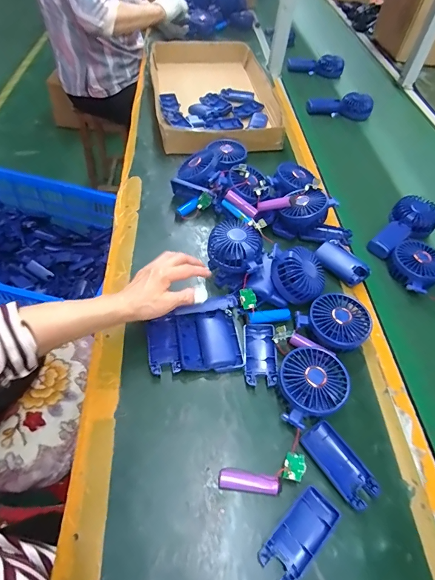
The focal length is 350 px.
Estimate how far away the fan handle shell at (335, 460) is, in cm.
41.5
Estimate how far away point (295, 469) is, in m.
0.40
